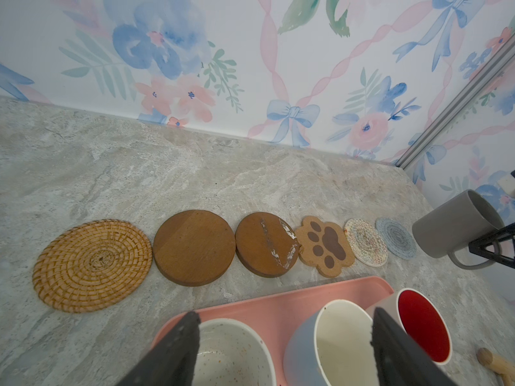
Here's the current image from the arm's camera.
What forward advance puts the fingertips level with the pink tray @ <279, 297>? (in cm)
14.8 cm
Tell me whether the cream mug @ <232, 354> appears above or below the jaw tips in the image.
Below
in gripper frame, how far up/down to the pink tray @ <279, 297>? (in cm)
Down 16.7 cm
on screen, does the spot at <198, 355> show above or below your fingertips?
Below
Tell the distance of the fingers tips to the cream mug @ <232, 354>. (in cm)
16.8 cm
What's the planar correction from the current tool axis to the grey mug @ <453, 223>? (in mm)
Right 299 mm; down 123 mm
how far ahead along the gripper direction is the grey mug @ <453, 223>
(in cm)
25.5 cm
